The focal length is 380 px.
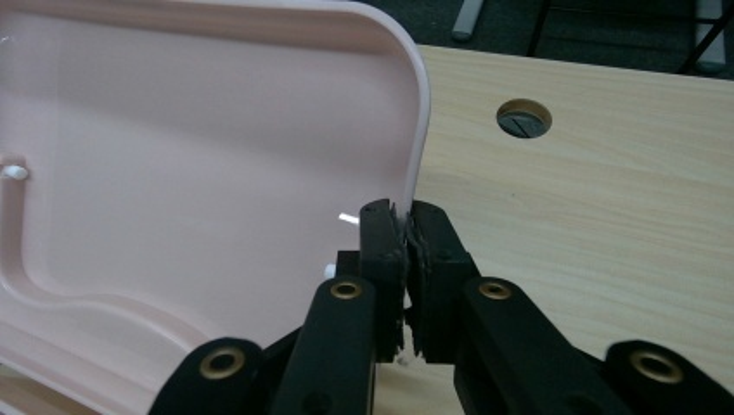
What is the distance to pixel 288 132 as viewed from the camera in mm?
165

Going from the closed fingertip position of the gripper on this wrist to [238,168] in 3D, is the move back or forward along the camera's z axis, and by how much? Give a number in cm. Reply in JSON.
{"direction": "forward", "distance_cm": 6.3}

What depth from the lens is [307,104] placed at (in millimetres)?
158

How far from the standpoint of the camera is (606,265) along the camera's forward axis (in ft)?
0.899

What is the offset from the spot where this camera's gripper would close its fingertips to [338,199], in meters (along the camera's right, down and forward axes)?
(-0.021, -0.010, 0.048)

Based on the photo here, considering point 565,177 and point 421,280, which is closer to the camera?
point 421,280

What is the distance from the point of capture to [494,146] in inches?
13.33

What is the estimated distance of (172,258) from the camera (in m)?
0.193

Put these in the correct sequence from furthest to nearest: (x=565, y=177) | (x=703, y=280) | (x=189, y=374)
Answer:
(x=565, y=177) → (x=703, y=280) → (x=189, y=374)

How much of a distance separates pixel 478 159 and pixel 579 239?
0.338ft

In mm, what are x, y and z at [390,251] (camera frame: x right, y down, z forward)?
(5, 10, 81)

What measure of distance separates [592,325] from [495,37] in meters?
1.309

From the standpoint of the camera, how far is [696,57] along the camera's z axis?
3.527 ft

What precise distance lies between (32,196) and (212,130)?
12.0 cm

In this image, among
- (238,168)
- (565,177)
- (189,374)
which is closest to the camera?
(189,374)

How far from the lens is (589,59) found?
123.1 cm

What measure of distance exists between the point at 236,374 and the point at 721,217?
1.195 ft

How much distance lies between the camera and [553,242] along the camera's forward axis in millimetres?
287

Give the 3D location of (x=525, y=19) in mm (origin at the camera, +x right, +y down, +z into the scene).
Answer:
(576, -679, 1354)

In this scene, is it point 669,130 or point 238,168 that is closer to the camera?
point 238,168

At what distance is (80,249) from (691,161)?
1.445 ft

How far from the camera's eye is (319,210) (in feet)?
0.538

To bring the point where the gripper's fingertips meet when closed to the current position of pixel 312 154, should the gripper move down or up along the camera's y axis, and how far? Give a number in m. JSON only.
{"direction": "up", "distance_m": 0.029}

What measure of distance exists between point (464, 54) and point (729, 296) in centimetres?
30.4

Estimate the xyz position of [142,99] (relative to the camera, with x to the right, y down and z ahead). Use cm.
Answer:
(-11.1, -5.3, 18.5)

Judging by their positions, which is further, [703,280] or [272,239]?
[703,280]

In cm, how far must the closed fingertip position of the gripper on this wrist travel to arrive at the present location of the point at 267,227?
8.2
